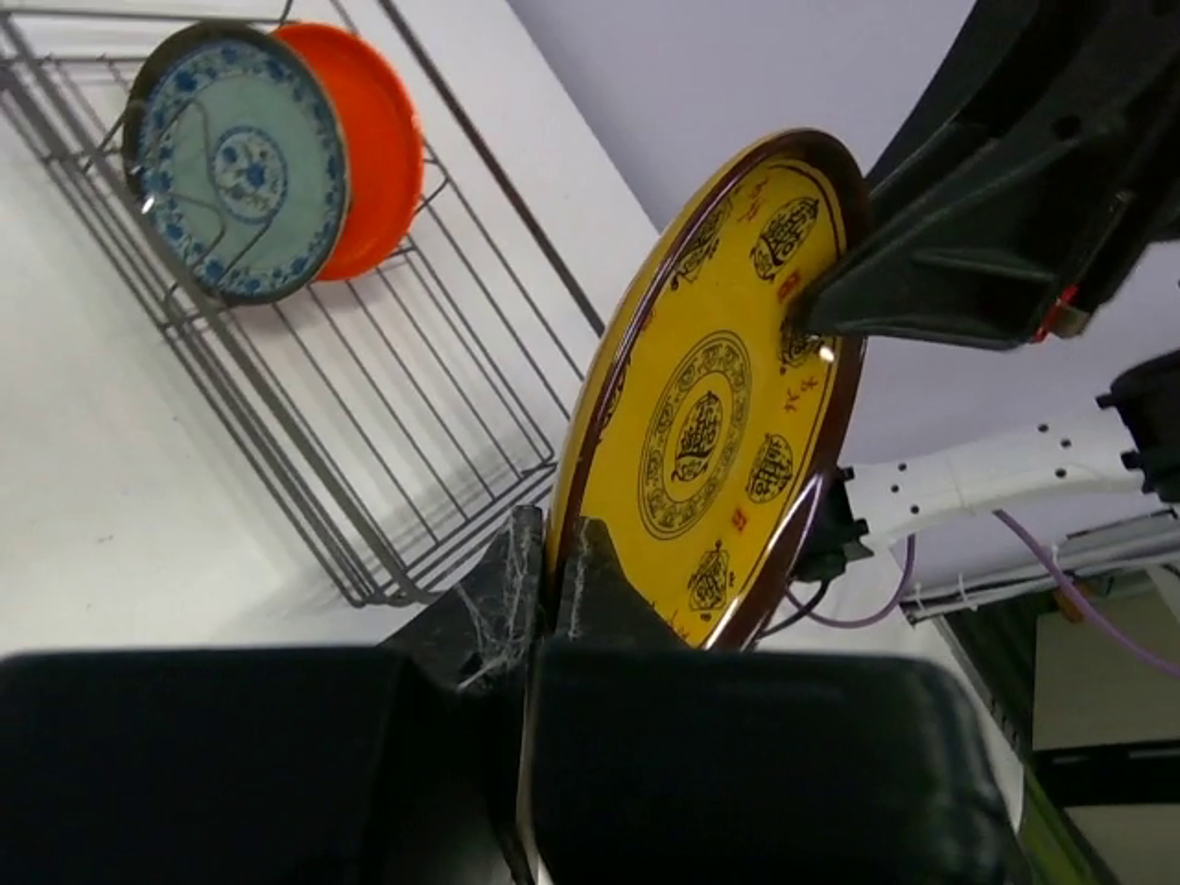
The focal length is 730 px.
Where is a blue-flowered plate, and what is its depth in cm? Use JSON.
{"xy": [235, 157], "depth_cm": 40.6}
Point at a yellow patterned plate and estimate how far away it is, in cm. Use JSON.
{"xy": [710, 419], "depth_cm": 19.4}
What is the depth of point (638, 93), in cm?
84.4
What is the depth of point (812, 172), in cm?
17.2
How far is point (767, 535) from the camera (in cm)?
22.8
